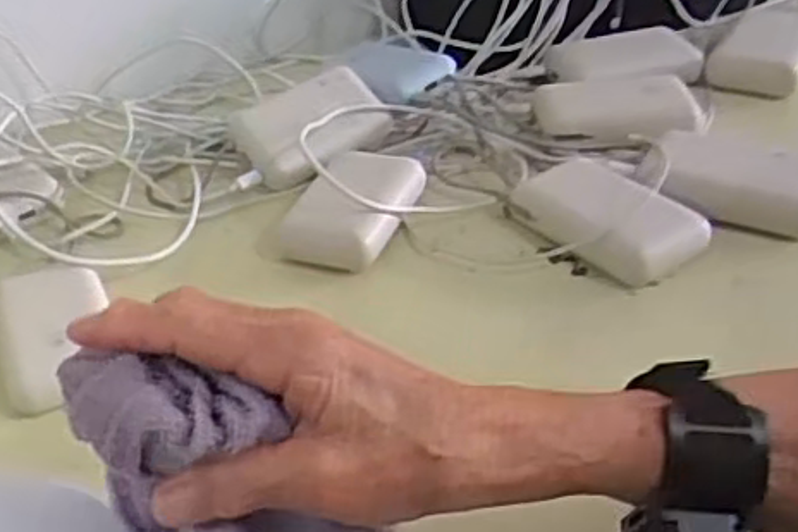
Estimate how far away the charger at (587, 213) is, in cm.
60.0
